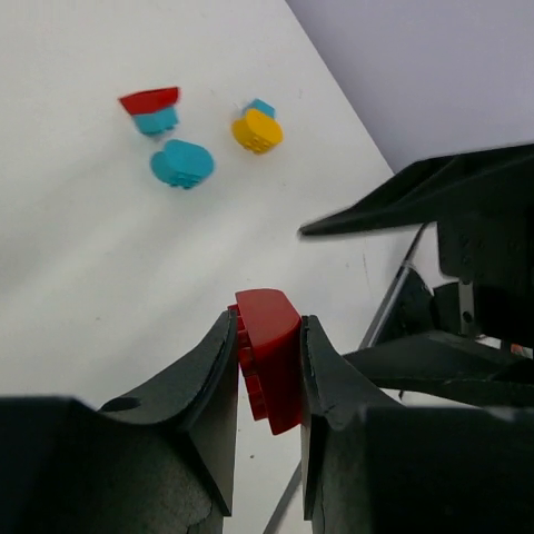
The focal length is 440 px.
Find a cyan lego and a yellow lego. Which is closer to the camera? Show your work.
Cyan lego: pixel (184, 164), depth ≈ 46.6 cm
Yellow lego: pixel (258, 132), depth ≈ 55.8 cm
Compare the depths: 46.6 < 55.8
Closer to the camera: cyan lego
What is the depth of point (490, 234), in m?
0.193
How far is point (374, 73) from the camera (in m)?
0.782
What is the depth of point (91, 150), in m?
0.432
